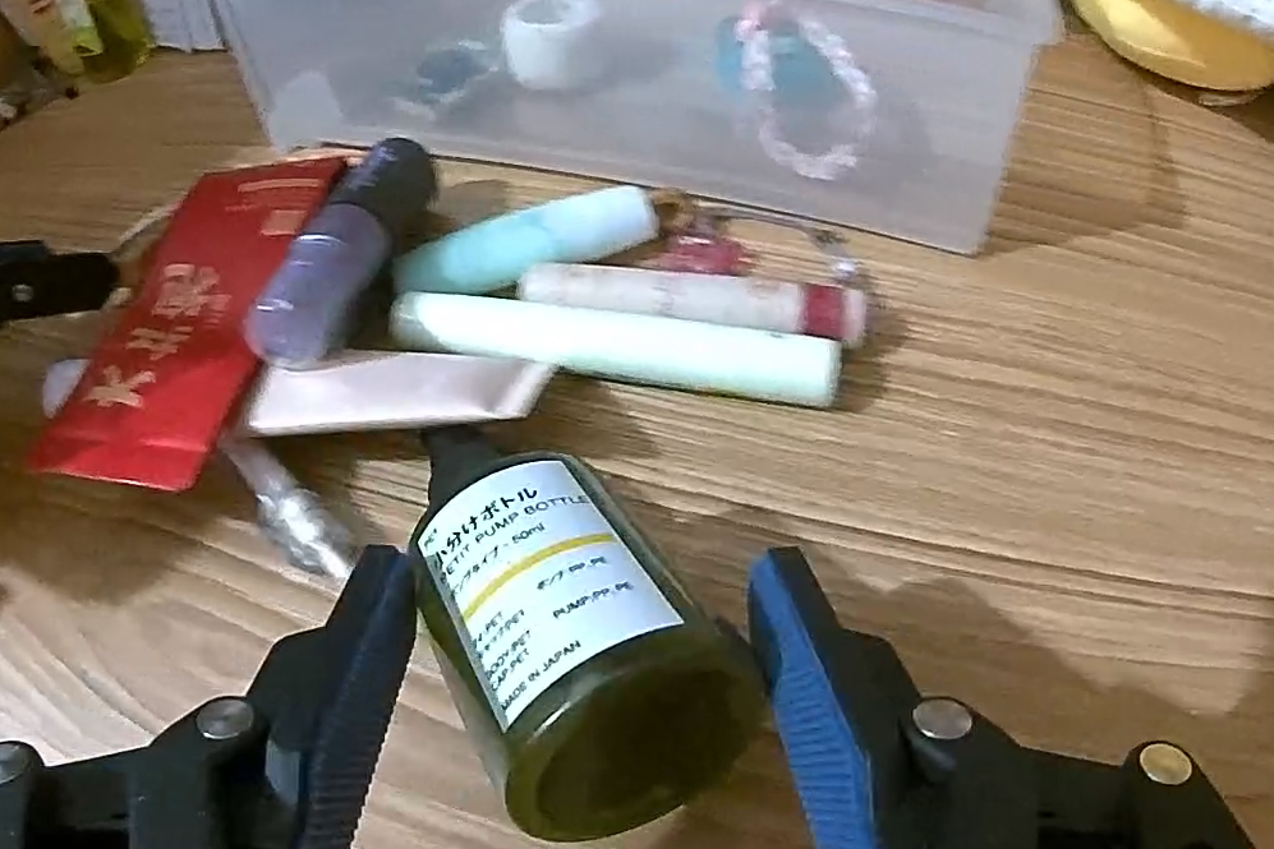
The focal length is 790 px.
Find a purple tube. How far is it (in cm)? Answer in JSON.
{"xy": [336, 267], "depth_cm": 18.8}
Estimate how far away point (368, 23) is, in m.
0.22
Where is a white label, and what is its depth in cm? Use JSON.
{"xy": [579, 637], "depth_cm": 9.2}
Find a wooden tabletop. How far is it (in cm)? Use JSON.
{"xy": [1103, 446], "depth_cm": 15.5}
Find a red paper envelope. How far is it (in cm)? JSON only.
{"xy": [170, 331], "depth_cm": 18.6}
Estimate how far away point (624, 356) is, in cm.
17.9
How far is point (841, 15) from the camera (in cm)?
16.2
